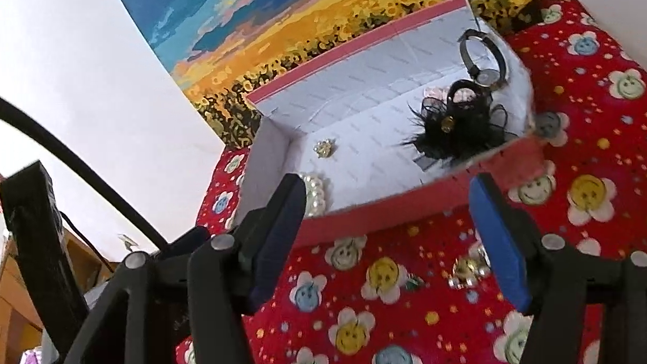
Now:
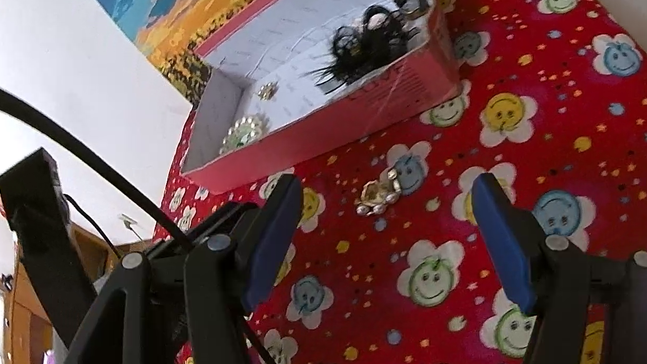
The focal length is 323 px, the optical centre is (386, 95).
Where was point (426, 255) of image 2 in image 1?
[521, 323]
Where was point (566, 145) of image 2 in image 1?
[642, 222]
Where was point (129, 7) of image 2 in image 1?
[171, 36]
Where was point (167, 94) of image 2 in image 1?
[198, 131]
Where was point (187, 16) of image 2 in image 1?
[236, 56]
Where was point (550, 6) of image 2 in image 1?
[621, 91]
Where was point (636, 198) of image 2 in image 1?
out of view
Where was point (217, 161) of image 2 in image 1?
hidden
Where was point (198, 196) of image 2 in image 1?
hidden
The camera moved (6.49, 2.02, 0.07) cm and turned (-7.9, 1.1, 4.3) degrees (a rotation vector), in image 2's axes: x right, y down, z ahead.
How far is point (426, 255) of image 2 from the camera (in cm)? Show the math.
Match in image 1: (521, 323)
Lens distortion: too large to triangulate
Estimated depth ≈ 16.3 cm
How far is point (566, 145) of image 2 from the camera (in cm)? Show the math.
Match in image 1: (642, 222)
Lens distortion: too large to triangulate
Estimated depth ≈ 15.6 cm
